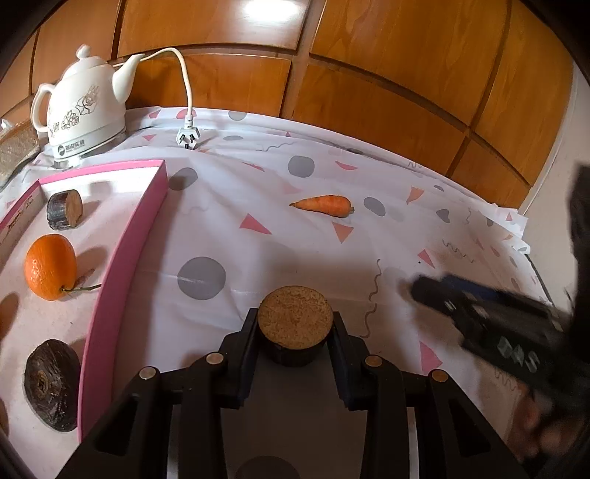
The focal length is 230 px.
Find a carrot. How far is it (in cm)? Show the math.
Location: (332, 205)
Edges: (303, 199), (354, 209)
Apparent span = √((354 − 303)² + (209 − 199)²) = 52 px
Actual span ≈ 5.2 cm
Depth = focal length × actual span ÷ apparent span = 230 × 5.2 ÷ 52 = 23.0 cm
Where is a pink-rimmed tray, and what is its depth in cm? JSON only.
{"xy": [121, 195], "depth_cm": 16.2}
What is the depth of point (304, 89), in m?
0.316
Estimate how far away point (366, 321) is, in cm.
14.2
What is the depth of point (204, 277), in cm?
13.2
